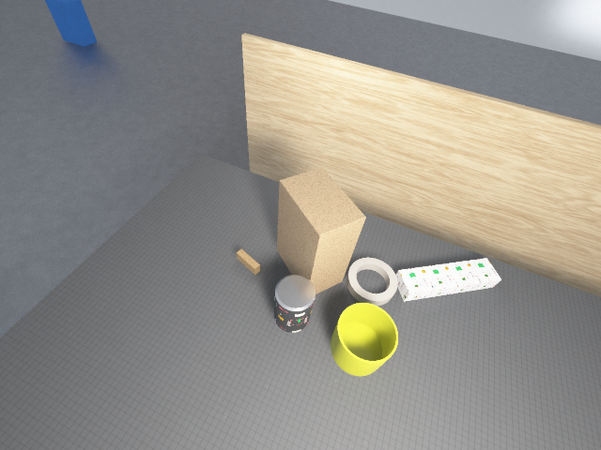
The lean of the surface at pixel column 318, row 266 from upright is 0°.
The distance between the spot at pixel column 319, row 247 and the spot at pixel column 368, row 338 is 235 mm.
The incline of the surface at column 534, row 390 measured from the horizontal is 0°.
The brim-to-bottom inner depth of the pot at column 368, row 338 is 82 mm.
